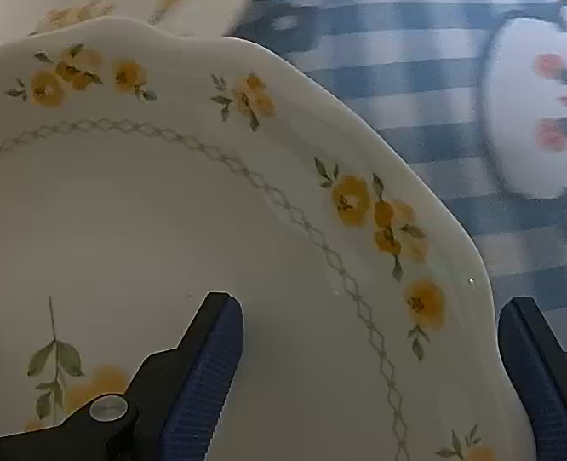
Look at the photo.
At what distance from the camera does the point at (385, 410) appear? 109 millimeters
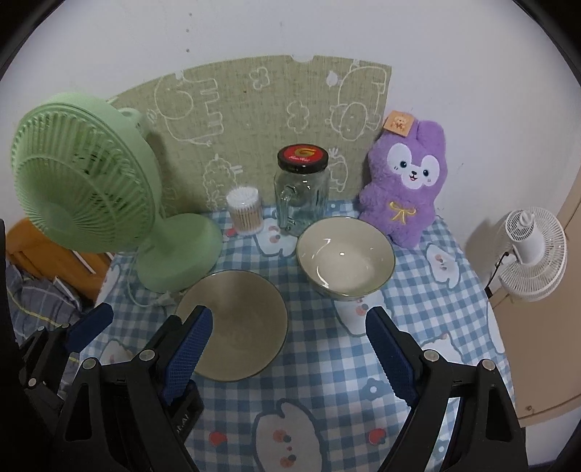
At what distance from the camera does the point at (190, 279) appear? 318 millimeters
